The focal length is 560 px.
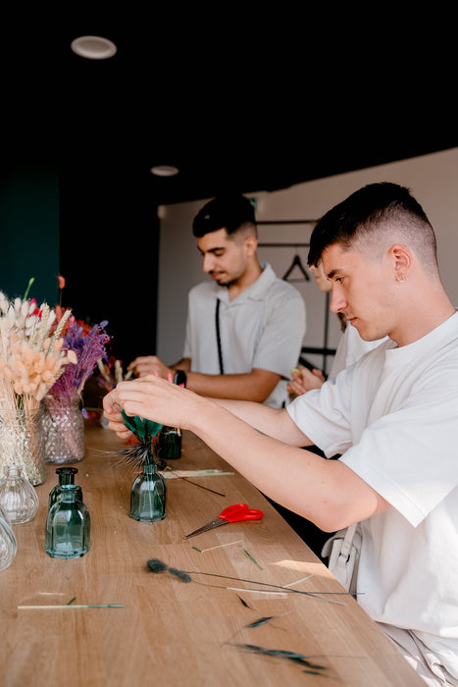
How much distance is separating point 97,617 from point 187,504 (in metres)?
0.54

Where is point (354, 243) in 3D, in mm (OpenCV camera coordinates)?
(293, -232, 1305)

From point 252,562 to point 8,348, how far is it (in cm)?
79

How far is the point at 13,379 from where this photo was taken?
54.5 inches

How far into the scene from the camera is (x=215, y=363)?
2.88 m

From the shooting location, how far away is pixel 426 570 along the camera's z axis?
3.89ft

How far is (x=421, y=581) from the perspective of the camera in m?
1.19

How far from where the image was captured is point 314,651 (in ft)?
2.91

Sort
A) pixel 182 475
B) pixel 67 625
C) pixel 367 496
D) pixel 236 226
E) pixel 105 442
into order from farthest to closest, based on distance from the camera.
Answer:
pixel 236 226
pixel 105 442
pixel 182 475
pixel 367 496
pixel 67 625

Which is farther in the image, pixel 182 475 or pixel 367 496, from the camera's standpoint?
pixel 182 475

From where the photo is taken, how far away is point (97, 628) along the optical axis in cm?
91

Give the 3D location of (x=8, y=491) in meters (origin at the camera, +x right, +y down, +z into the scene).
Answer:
(-0.50, 0.34, 1.28)

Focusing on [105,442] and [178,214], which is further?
[178,214]

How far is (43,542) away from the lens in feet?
3.95

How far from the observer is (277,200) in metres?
6.41

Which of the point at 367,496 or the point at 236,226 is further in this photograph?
the point at 236,226

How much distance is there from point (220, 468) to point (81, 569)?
2.47ft

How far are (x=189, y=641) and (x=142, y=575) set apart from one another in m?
0.22

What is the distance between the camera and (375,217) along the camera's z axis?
1.30m

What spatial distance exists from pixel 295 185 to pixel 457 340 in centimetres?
521

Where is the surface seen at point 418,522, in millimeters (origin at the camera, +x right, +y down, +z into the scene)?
(359, 339, 1061)

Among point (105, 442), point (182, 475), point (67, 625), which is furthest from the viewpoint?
point (105, 442)

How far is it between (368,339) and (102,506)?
79 cm
